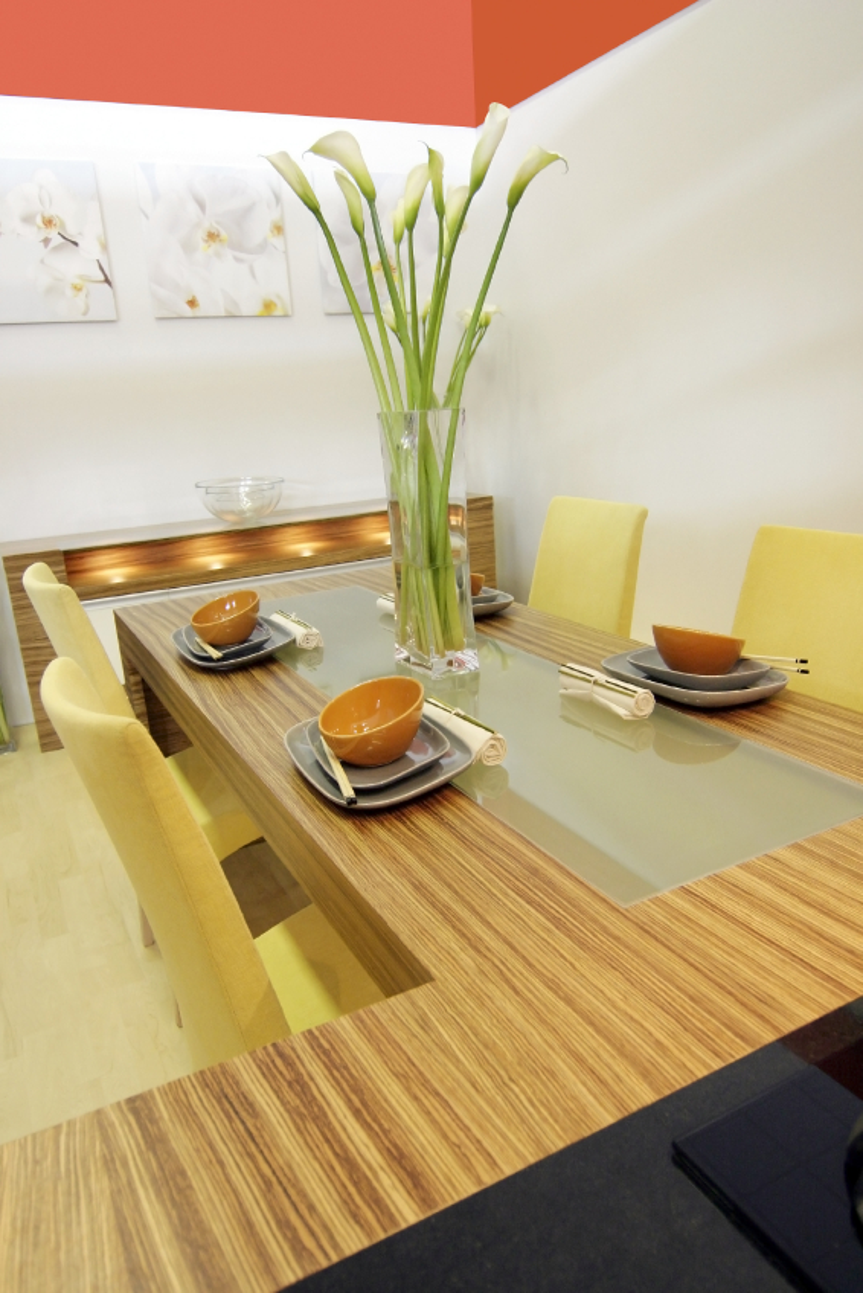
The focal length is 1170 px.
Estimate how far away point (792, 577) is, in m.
2.196
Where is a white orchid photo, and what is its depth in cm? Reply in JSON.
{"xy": [214, 241], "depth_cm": 409.0}
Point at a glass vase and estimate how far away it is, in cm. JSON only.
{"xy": [430, 540], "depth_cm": 192.0}
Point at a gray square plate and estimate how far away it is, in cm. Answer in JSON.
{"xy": [383, 792], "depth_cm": 150.7}
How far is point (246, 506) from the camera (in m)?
4.076
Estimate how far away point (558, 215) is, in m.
3.999
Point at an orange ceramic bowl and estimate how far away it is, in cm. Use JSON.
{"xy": [372, 720], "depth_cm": 166.0}
